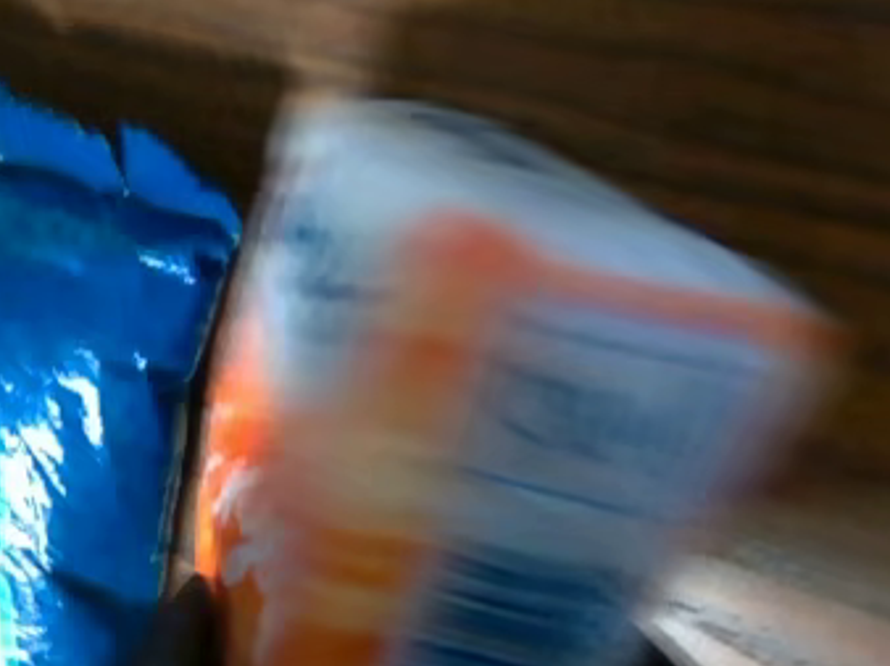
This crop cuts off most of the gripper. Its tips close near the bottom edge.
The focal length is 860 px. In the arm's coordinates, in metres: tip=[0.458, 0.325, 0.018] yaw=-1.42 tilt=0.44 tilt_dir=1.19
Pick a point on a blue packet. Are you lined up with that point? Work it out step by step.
Blue packet: pixel (27, 251)
Where the gripper would land: (359, 639)
Gap right in the image ≈ -0.037 m
Gap up in the image ≈ 0.042 m
Image right, in the arm's axes = (cos(yaw), sin(yaw)) = (cos(-1.42), sin(-1.42)) = (0.150, -0.989)
Image up, in the arm's axes = (-sin(yaw), cos(yaw)) = (0.989, 0.150)
Move = gap right × image right + gap up × image up = -0.037 × (0.150, -0.989) + 0.042 × (0.989, 0.150) = (0.036, 0.043) m
New position = tip + move = (0.458, 0.325) + (0.036, 0.043) = (0.494, 0.368) m
Distance to move = √(0.036² + 0.043²) = 0.056 m
Lined up (within 0.02 m)? 0.056 ≥ 0.02, so no
